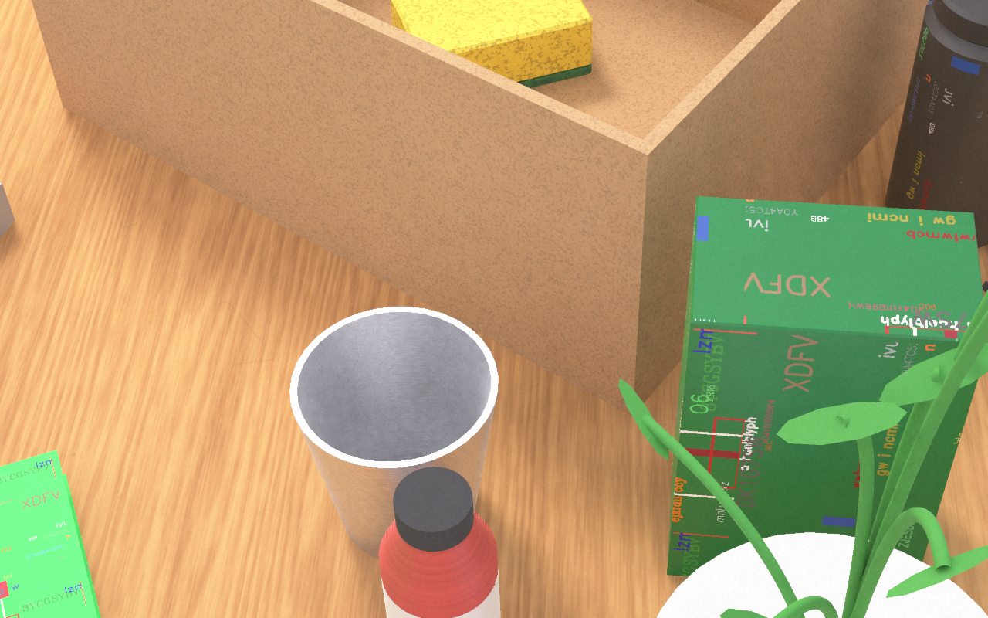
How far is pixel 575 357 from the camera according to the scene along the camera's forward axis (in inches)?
30.45

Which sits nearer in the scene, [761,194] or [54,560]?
[54,560]

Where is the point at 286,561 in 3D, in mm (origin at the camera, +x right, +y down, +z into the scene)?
(-94, 114, 724)

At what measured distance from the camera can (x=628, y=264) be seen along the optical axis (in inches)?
27.64

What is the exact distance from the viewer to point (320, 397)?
0.704 metres

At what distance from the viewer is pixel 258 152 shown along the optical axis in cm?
83.7

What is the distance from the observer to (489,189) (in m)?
0.731

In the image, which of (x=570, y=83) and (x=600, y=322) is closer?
(x=600, y=322)

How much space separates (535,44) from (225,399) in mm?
280

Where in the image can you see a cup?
(392, 409)

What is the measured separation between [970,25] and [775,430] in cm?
23.5

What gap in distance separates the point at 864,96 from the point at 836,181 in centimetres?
5.0

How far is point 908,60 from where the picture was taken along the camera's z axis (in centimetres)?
89.7

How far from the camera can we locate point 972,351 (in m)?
0.379

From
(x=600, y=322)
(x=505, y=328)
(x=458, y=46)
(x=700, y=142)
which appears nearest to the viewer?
(x=700, y=142)

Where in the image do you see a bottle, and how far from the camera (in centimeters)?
(438, 551), 60.1 centimeters

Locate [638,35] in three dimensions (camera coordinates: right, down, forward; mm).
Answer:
(87, -165, 967)

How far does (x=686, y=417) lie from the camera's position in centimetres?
62.9

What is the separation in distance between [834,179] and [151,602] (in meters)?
0.429
